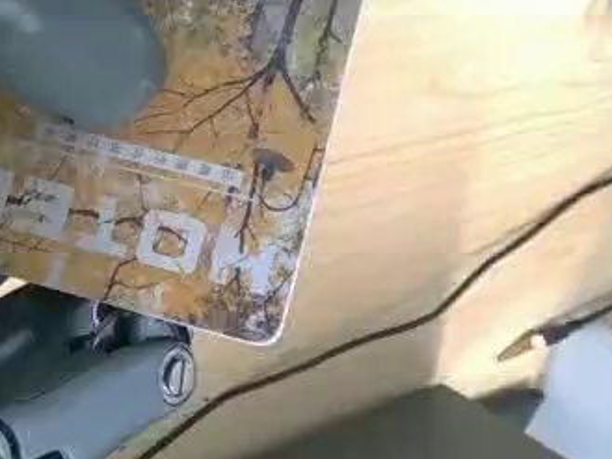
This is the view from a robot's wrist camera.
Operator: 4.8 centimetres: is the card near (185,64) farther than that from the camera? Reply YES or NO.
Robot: YES.
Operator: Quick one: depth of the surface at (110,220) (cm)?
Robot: About 11.8 centimetres.
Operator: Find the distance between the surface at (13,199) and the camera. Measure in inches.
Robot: Roughly 4.6 inches from the viewpoint.
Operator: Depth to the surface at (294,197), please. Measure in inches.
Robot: Close to 4.8 inches.
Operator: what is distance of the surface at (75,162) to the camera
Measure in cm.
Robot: About 11.8 centimetres.
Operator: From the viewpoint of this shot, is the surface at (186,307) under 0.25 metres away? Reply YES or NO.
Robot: YES.
